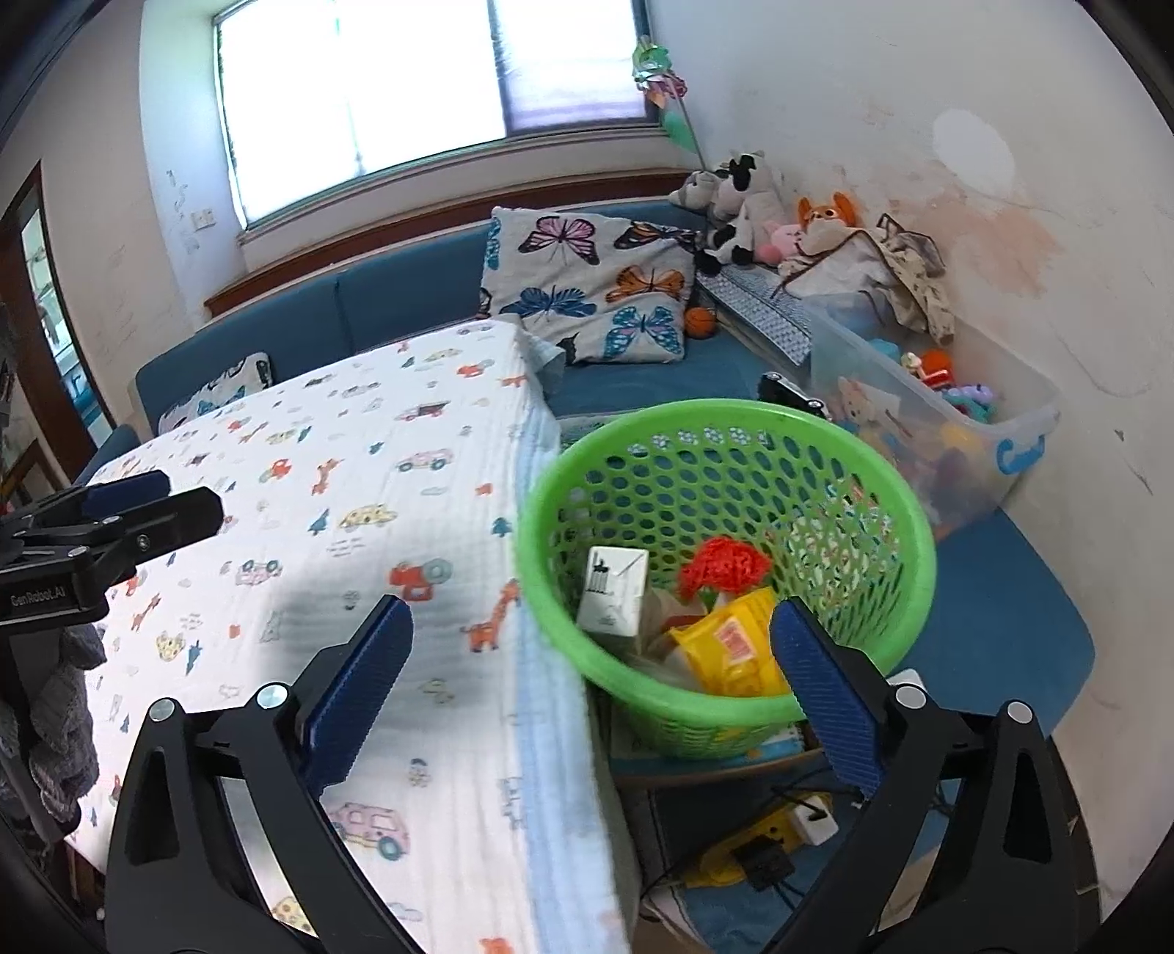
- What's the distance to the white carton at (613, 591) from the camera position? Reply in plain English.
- Looks like 301 millimeters.
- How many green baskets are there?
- Just one
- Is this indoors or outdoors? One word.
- Indoors
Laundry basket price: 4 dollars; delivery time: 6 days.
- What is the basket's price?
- 4 dollars
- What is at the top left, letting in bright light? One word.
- Window
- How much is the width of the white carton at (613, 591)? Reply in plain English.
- My estimate is 41 millimeters.
